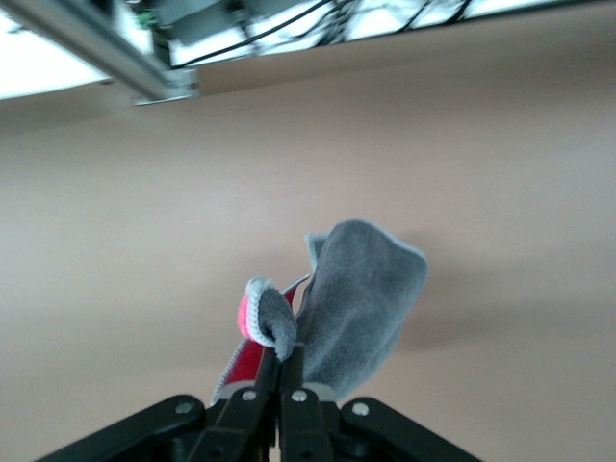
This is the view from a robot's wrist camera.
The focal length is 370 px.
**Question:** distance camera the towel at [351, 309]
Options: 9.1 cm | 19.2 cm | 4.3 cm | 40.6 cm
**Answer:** 19.2 cm

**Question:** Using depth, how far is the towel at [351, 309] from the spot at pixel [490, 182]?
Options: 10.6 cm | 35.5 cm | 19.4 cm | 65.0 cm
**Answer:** 35.5 cm

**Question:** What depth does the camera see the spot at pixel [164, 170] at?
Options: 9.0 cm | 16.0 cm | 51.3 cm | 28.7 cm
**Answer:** 51.3 cm

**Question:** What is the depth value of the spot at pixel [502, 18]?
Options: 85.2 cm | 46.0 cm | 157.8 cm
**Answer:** 46.0 cm

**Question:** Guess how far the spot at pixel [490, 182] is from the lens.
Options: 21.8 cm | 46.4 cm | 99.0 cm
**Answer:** 46.4 cm

